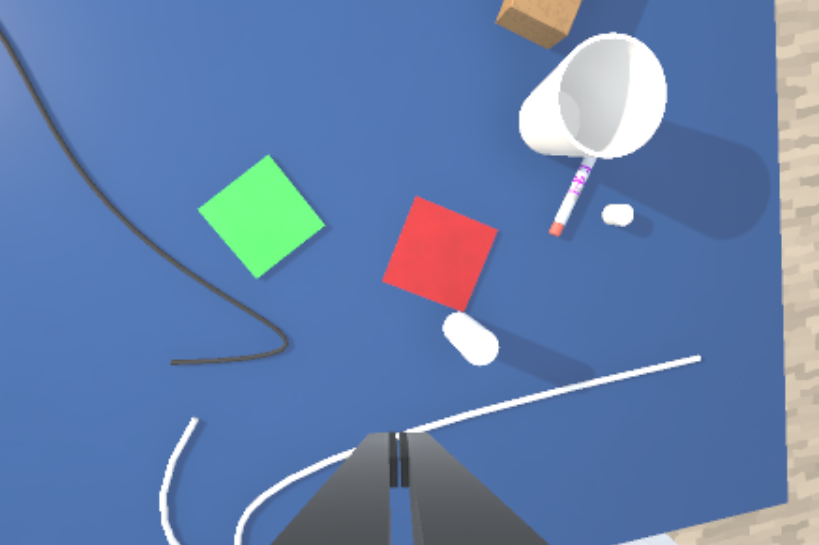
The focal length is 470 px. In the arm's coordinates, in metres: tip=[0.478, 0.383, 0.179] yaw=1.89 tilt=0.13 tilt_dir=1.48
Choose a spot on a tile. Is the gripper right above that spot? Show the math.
Tile: at (439, 253)
Spot straight below the gripper: (353, 293)
Offset right in the image ≈ 0.074 m
Offset up in the image ≈ 0.031 m
Image right, in the arm's axes = (cos(yaw), sin(yaw)) = (cos(1.89), sin(1.89)) = (-0.314, 0.949)
Image up, in the arm's axes = (-sin(yaw), cos(yaw)) = (-0.949, -0.314)
Move = offset right × image right + offset up × image up = 0.074 × (-0.314, 0.949) + 0.031 × (-0.949, -0.314) = (-0.053, 0.060) m
Goal = tip + move = (0.478, 0.383) + (-0.053, 0.060) = (0.425, 0.443) m
Distance to move = √((-0.053)² + 0.060²) = 0.080 m
Lined up (within 0.02 m)? 0.080 ≥ 0.02, so no
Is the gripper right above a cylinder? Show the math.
Cylinder: at (471, 339)
Spot straight below the gripper: (353, 293)
Offset right in the image ≈ 0.083 m
Offset up in the image ≈ -0.027 m
Image right, in the arm's axes = (cos(yaw), sin(yaw)) = (cos(1.89), sin(1.89)) = (-0.314, 0.949)
Image up, in the arm's axes = (-sin(yaw), cos(yaw)) = (-0.949, -0.314)
Move = offset right × image right + offset up × image up = 0.083 × (-0.314, 0.949) + (-0.027) × (-0.949, -0.314) = (0.000, 0.087) m
Goal = tip + move = (0.478, 0.383) + (0.000, 0.087) = (0.478, 0.470) m
Distance to move = √(0.000² + 0.087²) = 0.087 m
Lined up (within 0.02 m)? 0.087 ≥ 0.02, so no
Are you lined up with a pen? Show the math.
Pen: at (572, 195)
Spot straight below the gripper: (353, 293)
Offset right in the image ≈ 0.188 m
Offset up in the image ≈ 0.077 m
Image right, in the arm's axes = (cos(yaw), sin(yaw)) = (cos(1.89), sin(1.89)) = (-0.314, 0.949)
Image up, in the arm's axes = (-sin(yaw), cos(yaw)) = (-0.949, -0.314)
Move = offset right × image right + offset up × image up = 0.188 × (-0.314, 0.949) + 0.077 × (-0.949, -0.314) = (-0.132, 0.154) m
Goal = tip + move = (0.478, 0.383) + (-0.132, 0.154) = (0.346, 0.537) m
Distance to move = √((-0.132)² + 0.154²) = 0.203 m
Lined up (within 0.02 m)? 0.203 ≥ 0.02, so no
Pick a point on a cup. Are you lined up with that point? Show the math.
Cup: at (596, 100)
Spot straight below the gripper: (353, 293)
Offset right in the image ≈ 0.197 m
Offset up in the image ≈ 0.152 m
Image right, in the arm's axes = (cos(yaw), sin(yaw)) = (cos(1.89), sin(1.89)) = (-0.314, 0.949)
Image up, in the arm's axes = (-sin(yaw), cos(yaw)) = (-0.949, -0.314)
Move = offset right × image right + offset up × image up = 0.197 × (-0.314, 0.949) + 0.152 × (-0.949, -0.314) = (-0.206, 0.139) m
Goal = tip + move = (0.478, 0.383) + (-0.206, 0.139) = (0.272, 0.522) m
Distance to move = √((-0.206)² + 0.139²) = 0.249 m
Lined up (within 0.02 m)? 0.249 ≥ 0.02, so no
